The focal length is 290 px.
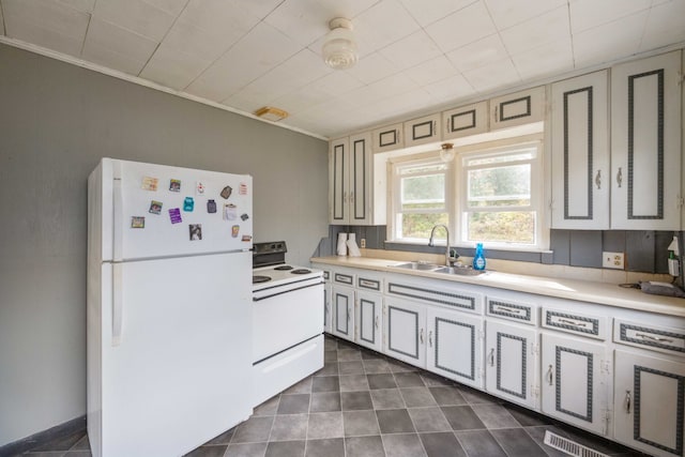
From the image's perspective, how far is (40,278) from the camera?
1703 mm

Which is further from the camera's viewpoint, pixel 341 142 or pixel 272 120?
pixel 341 142

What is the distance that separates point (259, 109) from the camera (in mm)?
2633

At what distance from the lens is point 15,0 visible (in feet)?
4.37

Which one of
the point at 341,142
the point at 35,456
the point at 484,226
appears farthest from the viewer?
the point at 341,142

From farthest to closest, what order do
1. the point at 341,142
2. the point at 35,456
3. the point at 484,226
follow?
1. the point at 341,142
2. the point at 484,226
3. the point at 35,456

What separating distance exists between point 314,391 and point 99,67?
2.72 m

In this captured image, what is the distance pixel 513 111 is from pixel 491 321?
1594mm

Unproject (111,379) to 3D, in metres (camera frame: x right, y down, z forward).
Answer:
(-1.09, 0.71, 1.35)

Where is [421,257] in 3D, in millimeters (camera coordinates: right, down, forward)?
(828, 304, 3012)

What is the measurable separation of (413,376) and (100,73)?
3221 millimetres

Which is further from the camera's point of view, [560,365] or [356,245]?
[356,245]

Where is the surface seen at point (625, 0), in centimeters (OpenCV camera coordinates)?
(132, -106, 133)

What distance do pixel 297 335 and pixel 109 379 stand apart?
3.95 feet

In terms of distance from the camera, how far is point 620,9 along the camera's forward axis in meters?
1.39

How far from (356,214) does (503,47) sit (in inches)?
78.4

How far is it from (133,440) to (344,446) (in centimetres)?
110

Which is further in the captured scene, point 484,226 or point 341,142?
point 341,142

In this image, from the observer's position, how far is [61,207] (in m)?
1.76

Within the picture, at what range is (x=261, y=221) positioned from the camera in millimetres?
2848

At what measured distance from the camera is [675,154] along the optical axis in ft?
5.35

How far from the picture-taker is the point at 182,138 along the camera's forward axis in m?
2.29

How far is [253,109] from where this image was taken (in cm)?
264
